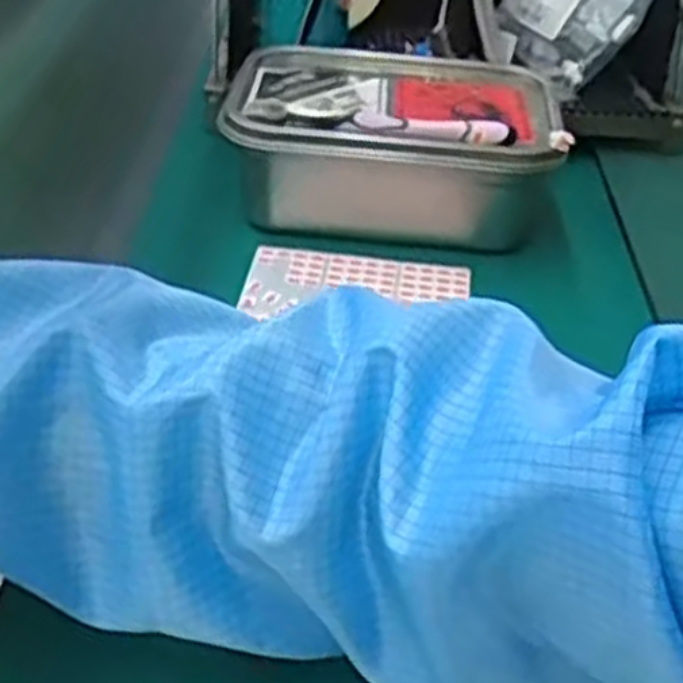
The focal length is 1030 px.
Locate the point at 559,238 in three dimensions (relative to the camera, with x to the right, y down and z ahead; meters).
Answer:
(0.158, -0.075, 0.744)

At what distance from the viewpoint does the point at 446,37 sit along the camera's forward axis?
39.32 inches

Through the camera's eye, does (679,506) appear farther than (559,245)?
No

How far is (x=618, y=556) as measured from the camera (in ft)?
0.927

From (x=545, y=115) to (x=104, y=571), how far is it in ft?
1.724

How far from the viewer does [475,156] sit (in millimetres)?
692

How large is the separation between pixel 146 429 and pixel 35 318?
94 millimetres

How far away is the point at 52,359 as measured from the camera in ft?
1.224

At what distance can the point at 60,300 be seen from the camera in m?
0.428

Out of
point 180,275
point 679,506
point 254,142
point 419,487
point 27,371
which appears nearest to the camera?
point 679,506

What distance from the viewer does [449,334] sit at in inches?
14.17

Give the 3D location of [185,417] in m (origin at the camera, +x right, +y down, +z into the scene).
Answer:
(-0.052, 0.025, 0.352)

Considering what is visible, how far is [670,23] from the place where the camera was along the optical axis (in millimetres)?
855

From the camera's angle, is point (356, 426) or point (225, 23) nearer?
point (356, 426)

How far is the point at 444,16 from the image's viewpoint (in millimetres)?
1004

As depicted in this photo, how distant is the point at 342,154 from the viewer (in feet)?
2.257

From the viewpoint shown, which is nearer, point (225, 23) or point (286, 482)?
point (286, 482)

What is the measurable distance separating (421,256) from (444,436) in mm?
419

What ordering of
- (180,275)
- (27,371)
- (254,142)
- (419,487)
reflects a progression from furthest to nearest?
(180,275) → (254,142) → (27,371) → (419,487)

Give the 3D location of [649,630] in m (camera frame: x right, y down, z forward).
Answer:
(0.086, 0.080, 0.287)

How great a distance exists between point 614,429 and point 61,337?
200 mm

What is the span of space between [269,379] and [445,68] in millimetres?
506

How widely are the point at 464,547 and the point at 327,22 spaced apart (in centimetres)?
62.6
